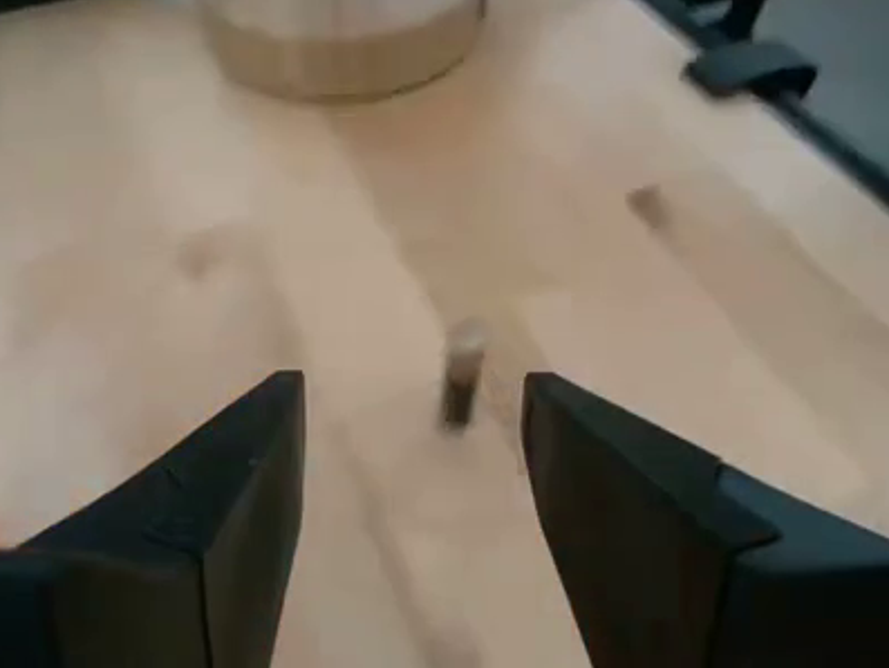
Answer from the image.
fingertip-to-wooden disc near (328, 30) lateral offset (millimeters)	26 left
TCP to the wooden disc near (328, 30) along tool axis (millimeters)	247
